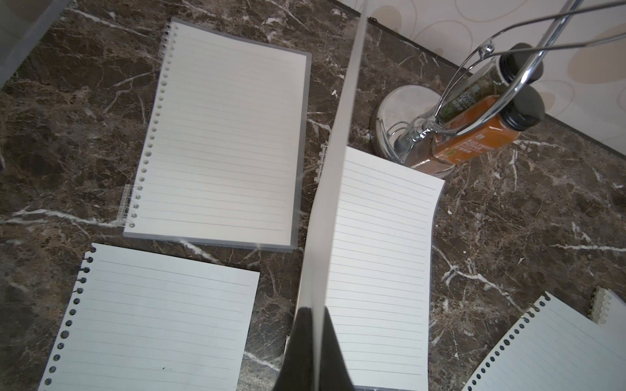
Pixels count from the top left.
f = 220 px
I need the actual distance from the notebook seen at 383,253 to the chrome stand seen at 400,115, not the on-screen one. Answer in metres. I'd say 0.184 m.
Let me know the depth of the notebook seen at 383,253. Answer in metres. It's about 0.292 m away.
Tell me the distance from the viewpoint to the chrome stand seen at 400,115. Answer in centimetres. About 31.4 cm from the camera.
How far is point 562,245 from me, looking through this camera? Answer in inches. Close to 14.0 in.
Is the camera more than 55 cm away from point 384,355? No
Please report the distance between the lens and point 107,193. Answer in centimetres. 24.0 cm or so.
